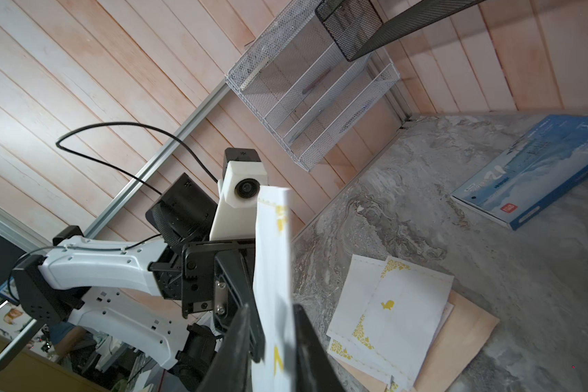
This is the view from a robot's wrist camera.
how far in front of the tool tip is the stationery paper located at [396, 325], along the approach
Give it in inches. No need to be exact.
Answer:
Around 6 inches
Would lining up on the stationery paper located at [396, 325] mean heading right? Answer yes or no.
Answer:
Yes
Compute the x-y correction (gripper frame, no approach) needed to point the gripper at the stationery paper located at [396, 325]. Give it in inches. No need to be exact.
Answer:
7 inches right, 9 inches down
